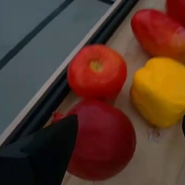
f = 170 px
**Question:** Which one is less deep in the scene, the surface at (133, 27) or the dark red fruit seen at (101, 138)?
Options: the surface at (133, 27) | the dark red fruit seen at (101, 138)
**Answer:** the dark red fruit seen at (101, 138)

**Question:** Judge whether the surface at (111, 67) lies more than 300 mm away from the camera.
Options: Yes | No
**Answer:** No

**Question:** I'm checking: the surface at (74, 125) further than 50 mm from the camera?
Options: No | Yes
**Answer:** Yes

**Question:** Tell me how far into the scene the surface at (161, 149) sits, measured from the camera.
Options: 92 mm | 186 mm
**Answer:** 186 mm

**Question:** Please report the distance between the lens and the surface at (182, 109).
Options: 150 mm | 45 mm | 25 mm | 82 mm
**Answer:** 150 mm

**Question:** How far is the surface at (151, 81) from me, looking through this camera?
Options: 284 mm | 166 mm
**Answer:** 166 mm

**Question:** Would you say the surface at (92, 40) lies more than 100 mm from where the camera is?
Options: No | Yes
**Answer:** Yes

